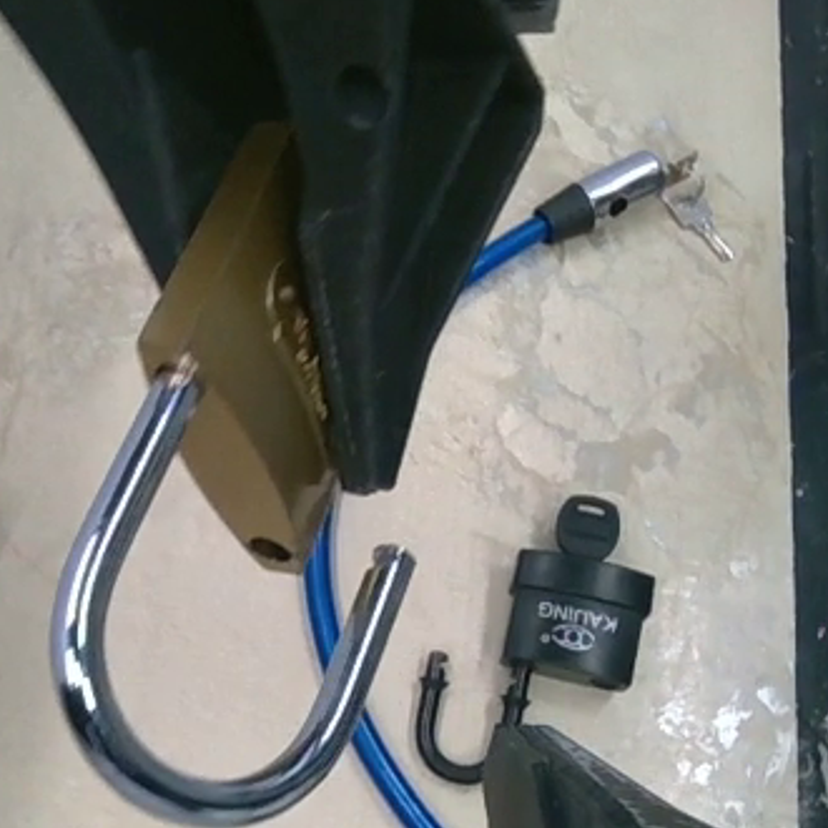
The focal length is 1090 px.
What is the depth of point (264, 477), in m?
0.187
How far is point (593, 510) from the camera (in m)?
0.464
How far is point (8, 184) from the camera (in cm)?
54.4
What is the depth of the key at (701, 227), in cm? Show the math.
True size ≈ 4.2 cm
Edge pixels: (679, 182), (715, 254)
Size in the image = √((715 - 679)² + (254 - 182)²) = 80 px
Distance = focal length × true size / size in the image = 1090 × 4.2 / 80 = 57.2 cm
